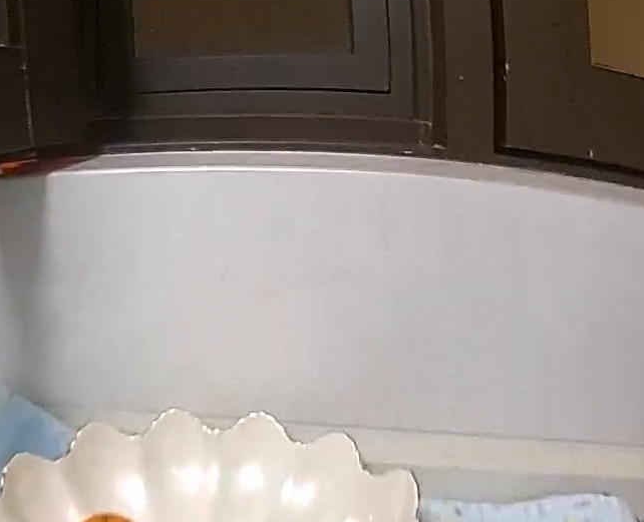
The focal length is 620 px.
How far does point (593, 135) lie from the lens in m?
0.46

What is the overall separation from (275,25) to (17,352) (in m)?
0.36

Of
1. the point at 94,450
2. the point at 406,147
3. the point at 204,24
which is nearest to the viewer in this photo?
the point at 94,450

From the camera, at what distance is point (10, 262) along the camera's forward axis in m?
0.42

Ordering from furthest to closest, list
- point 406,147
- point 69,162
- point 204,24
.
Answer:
point 204,24, point 406,147, point 69,162

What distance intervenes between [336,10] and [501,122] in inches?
7.00

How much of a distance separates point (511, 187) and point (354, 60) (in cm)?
20.0

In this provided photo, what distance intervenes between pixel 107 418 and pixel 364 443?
0.661ft

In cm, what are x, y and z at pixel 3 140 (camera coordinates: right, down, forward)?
(-19.6, -8.6, 35.6)

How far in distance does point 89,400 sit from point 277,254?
189 mm

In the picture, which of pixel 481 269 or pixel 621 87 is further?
pixel 621 87

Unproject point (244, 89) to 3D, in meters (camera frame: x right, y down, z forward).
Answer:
(-0.062, -0.156, 0.544)

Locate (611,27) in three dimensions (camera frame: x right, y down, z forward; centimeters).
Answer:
(24.8, -20.1, 44.9)

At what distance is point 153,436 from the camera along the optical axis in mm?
416

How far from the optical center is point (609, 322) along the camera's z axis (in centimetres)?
42.8

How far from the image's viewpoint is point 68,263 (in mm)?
422

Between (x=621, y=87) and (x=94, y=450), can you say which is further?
(x=621, y=87)

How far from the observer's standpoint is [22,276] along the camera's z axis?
0.42m

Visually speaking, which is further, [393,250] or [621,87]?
[621,87]

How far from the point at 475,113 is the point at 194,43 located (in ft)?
0.83

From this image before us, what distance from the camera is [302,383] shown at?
0.44 meters

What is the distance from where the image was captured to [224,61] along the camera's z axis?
21.16 inches

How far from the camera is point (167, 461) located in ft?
1.35
